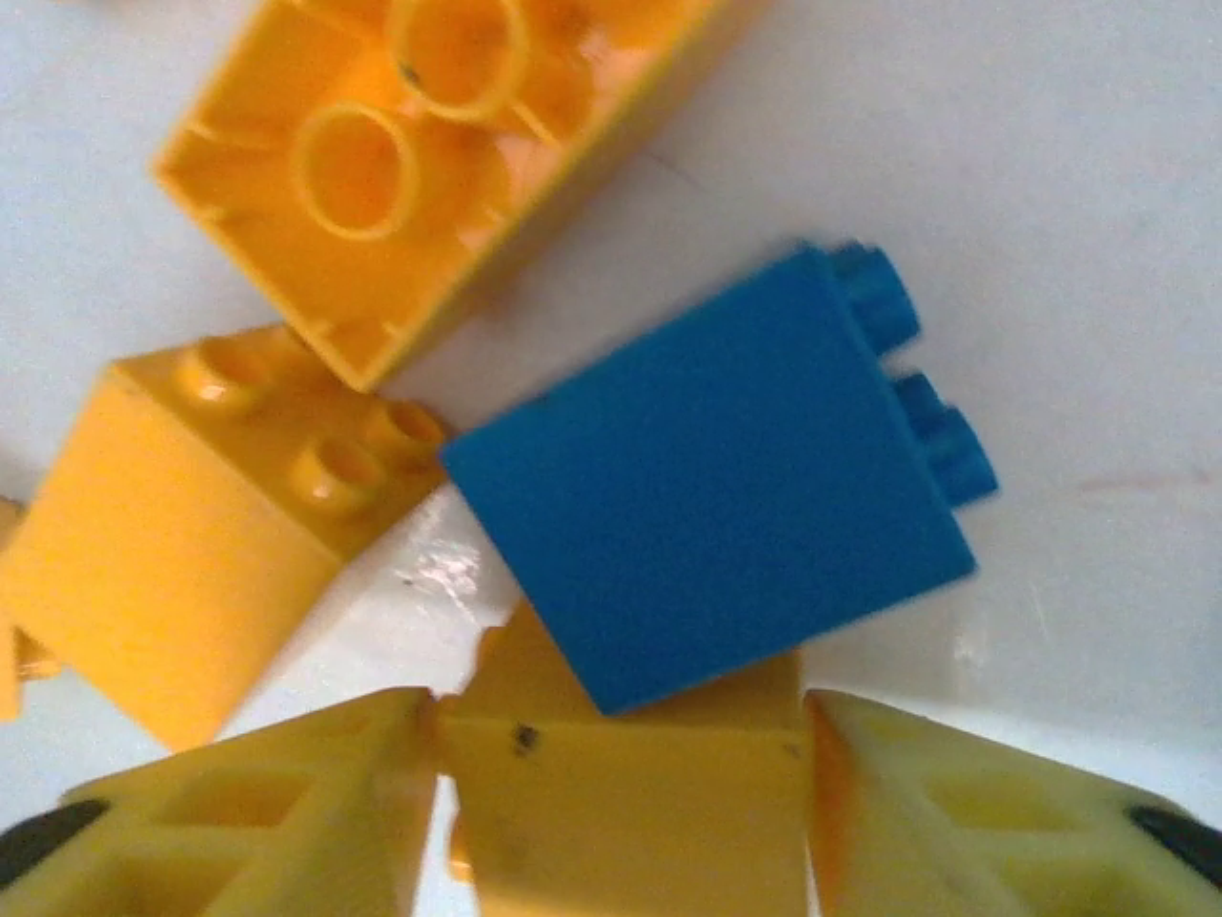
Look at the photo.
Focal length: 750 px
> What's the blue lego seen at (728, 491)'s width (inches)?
Side to side, the width of the blue lego seen at (728, 491) is about 1.6 in.
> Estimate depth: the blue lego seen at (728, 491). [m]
From the viewpoint of this photo, the blue lego seen at (728, 491) is 0.065 m away.
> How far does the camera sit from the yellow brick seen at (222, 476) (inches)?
In camera coordinates, the yellow brick seen at (222, 476) has a depth of 3.0 in.
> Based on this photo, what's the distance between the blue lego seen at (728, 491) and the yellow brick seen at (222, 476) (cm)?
The distance of the blue lego seen at (728, 491) from the yellow brick seen at (222, 476) is about 5.1 cm.
